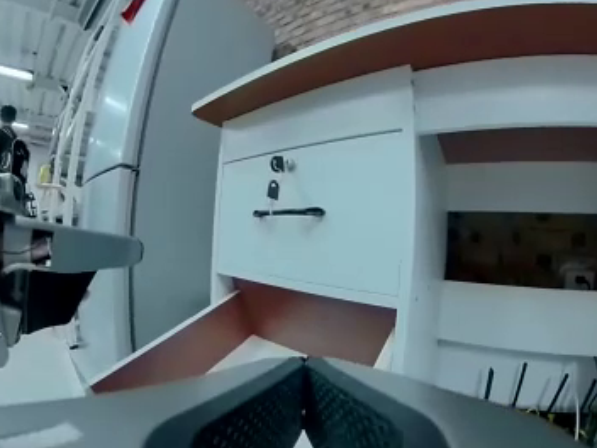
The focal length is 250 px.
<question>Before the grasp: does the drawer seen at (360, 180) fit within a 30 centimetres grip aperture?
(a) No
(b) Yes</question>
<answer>b</answer>
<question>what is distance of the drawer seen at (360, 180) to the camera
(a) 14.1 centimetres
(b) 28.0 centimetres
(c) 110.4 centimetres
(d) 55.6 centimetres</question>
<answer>b</answer>
